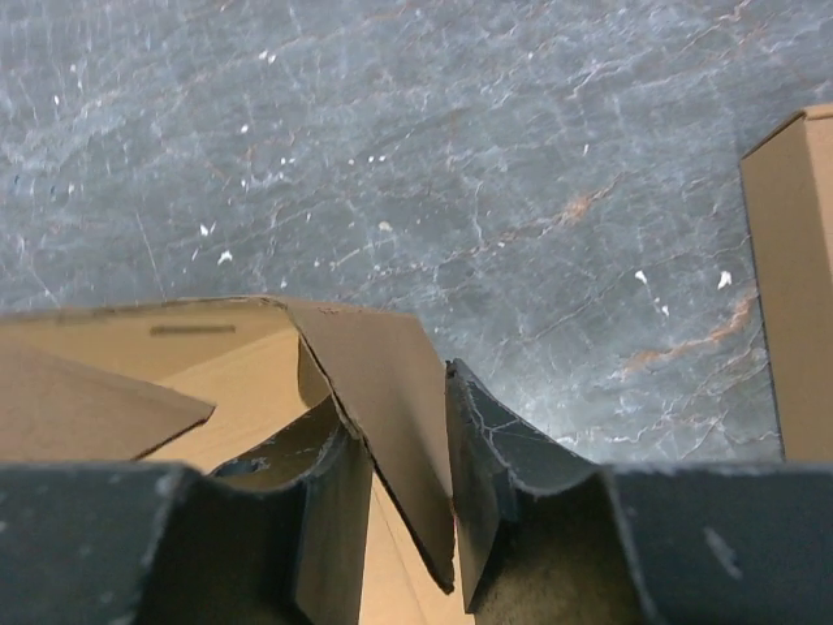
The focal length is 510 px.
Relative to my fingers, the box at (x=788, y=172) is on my right.
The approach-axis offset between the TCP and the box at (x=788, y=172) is 13.6 centimeters.
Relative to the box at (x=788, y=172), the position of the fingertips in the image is lower.
